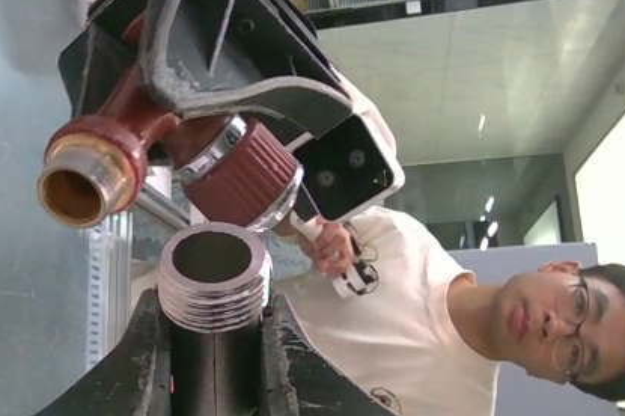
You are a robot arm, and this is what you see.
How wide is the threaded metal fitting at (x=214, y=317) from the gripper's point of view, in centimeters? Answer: 2.0
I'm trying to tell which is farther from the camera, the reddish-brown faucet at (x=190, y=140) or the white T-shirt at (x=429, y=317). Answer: white T-shirt
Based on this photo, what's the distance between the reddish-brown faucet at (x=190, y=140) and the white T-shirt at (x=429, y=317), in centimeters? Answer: 86.9
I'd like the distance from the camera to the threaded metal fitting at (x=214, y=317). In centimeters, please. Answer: 11.4
